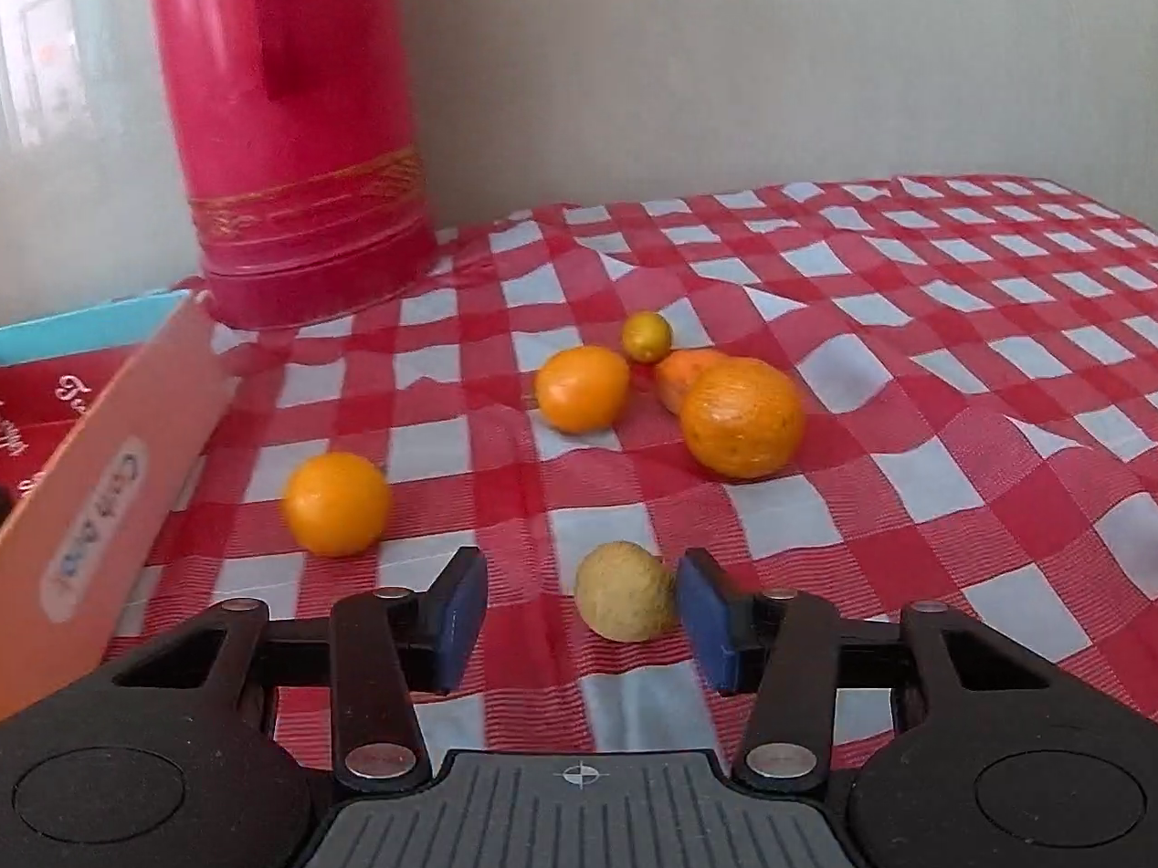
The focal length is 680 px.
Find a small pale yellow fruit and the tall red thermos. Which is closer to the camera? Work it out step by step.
Small pale yellow fruit: at (625, 591), depth ≈ 16.6 cm
Tall red thermos: at (281, 44), depth ≈ 27.4 cm
Compare the depths: 16.6 < 27.4
Closer to the camera: small pale yellow fruit
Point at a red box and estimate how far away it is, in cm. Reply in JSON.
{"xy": [99, 489], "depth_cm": 17.8}
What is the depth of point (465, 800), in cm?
5.5
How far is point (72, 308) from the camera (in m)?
0.460
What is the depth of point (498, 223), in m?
0.446
